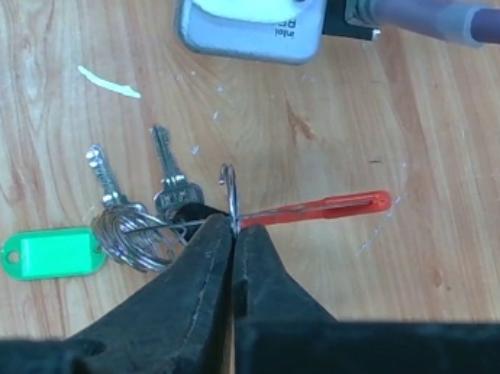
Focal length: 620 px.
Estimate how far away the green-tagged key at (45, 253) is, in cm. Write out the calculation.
True size ≈ 4.7 cm
Endpoints: (1, 257), (101, 249)
Size in pixels = √((101 − 1)² + (257 − 249)²) = 100 px
Distance = focal length × true size ÷ size in pixels = 620 × 4.7 ÷ 100 = 29.1 cm
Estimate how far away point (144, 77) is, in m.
0.318
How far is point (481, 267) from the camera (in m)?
0.344
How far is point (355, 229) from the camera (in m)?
0.331
